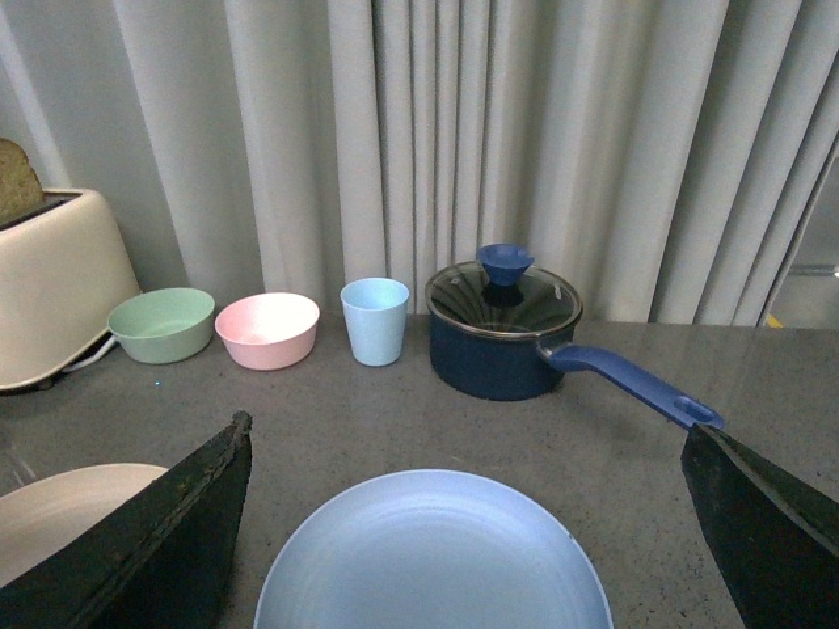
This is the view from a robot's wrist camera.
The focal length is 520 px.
How far laterally do the gripper fingers have to travel to be aligned with the beige plate near x=54, y=510, in cm? Number only. Count right as positive.
-29.1
In the image, to point at the beige plate near x=54, y=510, up or down for the end effector?
down
What's the depth to the beige plate near x=54, y=510, in cm? Number only.
39.9
